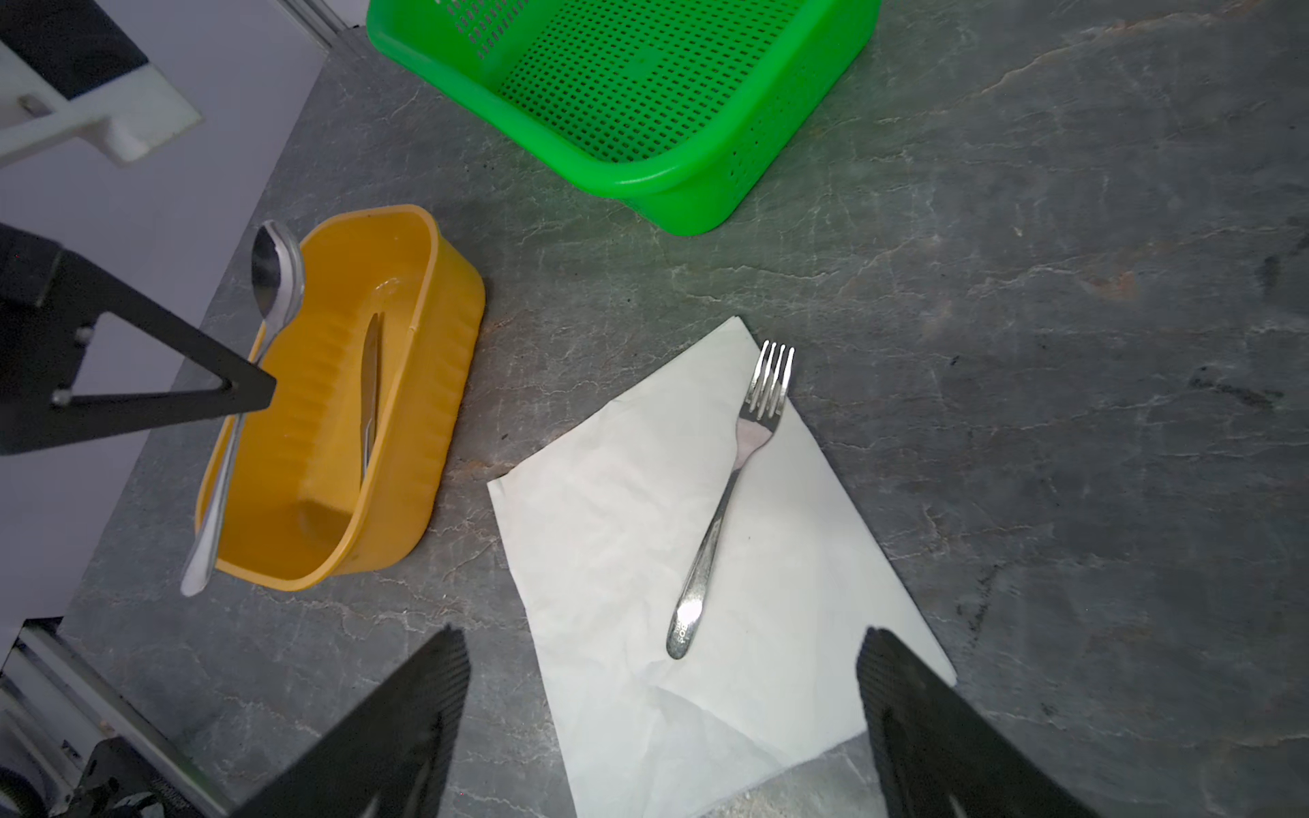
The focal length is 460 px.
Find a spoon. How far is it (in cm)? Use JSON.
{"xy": [275, 257], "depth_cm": 21.2}
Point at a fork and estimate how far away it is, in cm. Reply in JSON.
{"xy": [765, 396], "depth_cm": 26.2}
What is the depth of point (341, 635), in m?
0.323
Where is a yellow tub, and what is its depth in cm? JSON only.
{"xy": [311, 526], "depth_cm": 35.4}
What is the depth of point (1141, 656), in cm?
18.2
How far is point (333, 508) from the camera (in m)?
0.356
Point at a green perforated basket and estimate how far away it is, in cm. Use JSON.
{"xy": [656, 97], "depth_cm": 35.6}
